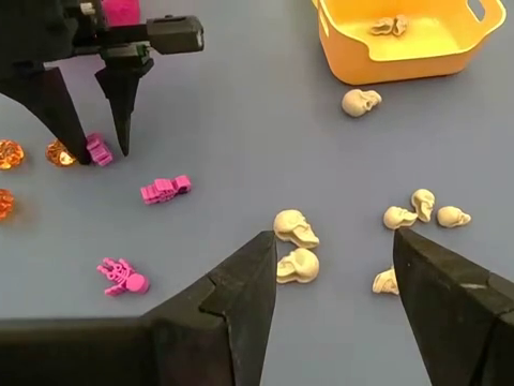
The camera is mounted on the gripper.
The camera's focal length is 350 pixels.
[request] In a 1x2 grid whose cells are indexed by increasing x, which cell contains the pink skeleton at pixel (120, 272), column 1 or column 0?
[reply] column 0
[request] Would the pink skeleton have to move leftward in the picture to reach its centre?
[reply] no
